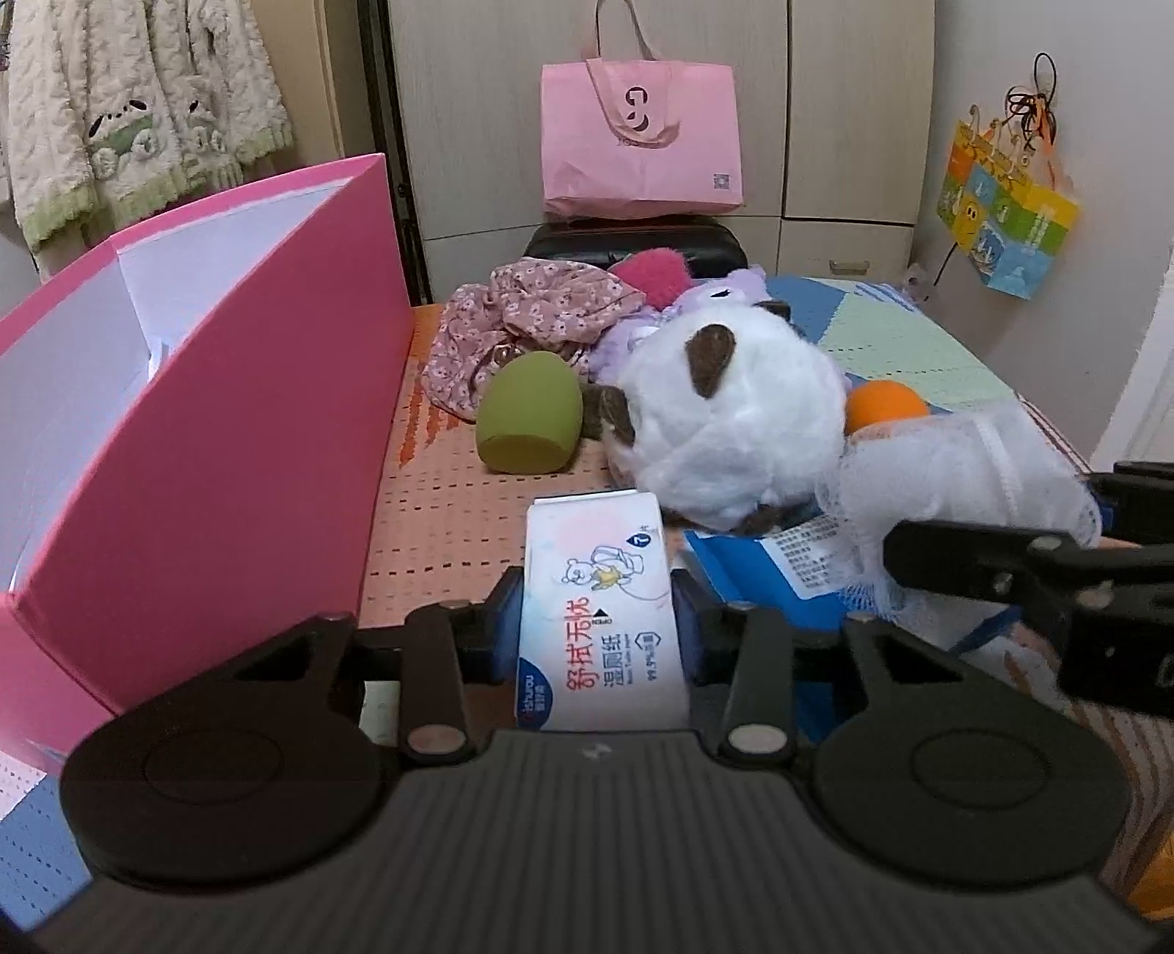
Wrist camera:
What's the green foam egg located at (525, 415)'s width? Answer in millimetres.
40mm.

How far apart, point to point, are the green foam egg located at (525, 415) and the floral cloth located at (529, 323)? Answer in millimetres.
62mm.

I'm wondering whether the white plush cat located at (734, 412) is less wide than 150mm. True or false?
True.

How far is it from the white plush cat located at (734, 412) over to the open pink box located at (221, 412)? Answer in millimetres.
130mm.

